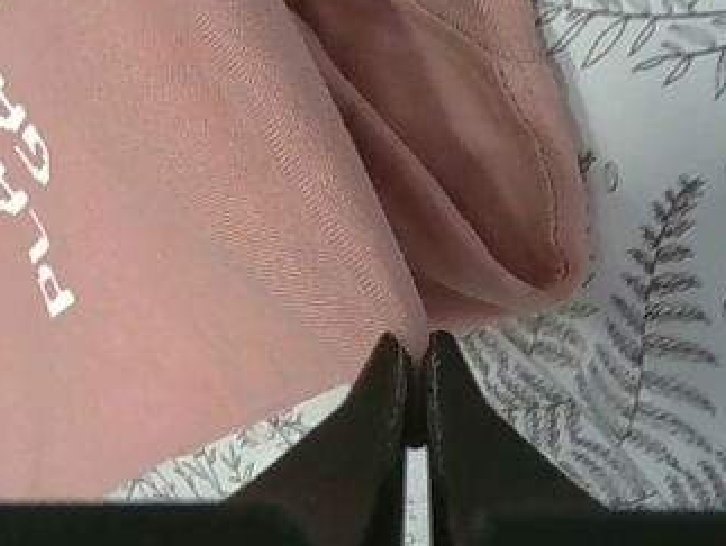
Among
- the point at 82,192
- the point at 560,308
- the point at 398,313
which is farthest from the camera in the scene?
the point at 82,192

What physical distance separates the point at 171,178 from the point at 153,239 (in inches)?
0.73

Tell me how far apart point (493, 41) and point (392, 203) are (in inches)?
1.39

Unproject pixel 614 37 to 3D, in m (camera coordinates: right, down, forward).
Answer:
(0.044, -0.041, 0.150)

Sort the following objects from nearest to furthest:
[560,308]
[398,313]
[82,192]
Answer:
[398,313]
[560,308]
[82,192]

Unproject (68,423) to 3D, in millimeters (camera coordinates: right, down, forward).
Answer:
(-79, 41, 247)

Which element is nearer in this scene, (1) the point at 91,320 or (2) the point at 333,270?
(2) the point at 333,270

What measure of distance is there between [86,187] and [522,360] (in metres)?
0.107

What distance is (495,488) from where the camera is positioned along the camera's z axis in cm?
8.3

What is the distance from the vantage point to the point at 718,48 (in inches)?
5.51

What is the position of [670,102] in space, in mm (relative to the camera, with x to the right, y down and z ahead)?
(53, -29, 147)

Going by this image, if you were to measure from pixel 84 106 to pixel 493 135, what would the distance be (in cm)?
9.6

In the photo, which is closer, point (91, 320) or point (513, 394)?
point (513, 394)

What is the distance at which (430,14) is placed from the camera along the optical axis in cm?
16.1

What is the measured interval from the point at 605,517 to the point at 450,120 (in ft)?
0.444

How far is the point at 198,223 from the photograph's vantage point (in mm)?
187

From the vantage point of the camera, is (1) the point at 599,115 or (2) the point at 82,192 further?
(2) the point at 82,192

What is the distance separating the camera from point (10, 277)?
0.778ft

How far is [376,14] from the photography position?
16.6cm

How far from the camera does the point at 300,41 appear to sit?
0.496 ft

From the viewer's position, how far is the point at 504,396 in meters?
0.186

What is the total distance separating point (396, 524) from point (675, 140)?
0.101 meters

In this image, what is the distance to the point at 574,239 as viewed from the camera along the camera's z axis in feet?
0.523
